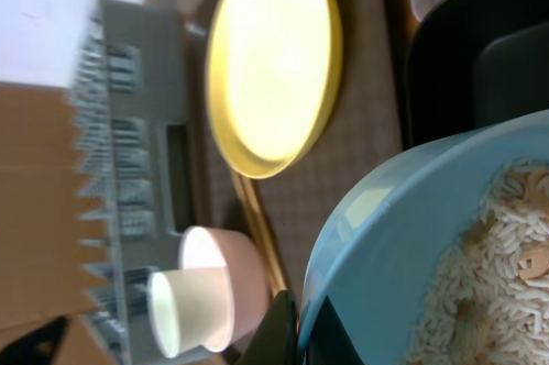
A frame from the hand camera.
Suppose I mirror this picture across its horizontal axis. Would the small white cup @ (178, 313) then appear on the right or left? Answer: left
Does the right side of the frame lie nearer to the small white cup @ (178, 313) than the left side does? Answer: no
